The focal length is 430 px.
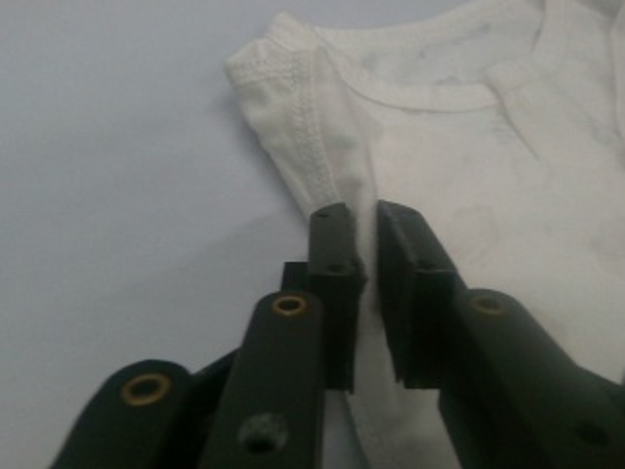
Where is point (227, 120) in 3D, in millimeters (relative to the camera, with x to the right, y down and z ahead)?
(-25, -34, 128)

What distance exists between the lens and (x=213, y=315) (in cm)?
10.1

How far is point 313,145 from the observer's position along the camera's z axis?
0.337ft

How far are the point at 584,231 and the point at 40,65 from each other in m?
0.169

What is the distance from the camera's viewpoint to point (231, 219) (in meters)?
0.113

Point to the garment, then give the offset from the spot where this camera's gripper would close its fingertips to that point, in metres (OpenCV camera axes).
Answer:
(508, 176), offset (0.048, -0.019, 0.015)

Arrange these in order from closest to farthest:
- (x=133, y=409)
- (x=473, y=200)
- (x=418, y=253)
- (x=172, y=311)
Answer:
(x=133, y=409), (x=418, y=253), (x=172, y=311), (x=473, y=200)

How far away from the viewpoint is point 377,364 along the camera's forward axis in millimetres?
86

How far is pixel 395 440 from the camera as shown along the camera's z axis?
0.261ft

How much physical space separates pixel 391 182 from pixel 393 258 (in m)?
0.030

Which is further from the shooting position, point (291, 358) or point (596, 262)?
point (596, 262)

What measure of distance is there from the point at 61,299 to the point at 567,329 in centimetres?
11.6

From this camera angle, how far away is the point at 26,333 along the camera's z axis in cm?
9.6

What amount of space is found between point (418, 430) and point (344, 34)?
0.129 m

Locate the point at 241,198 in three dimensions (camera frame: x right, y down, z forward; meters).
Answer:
(-0.019, -0.010, 0.116)

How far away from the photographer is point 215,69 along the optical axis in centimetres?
13.7

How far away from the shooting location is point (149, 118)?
0.412 feet

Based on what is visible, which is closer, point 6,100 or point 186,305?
point 186,305
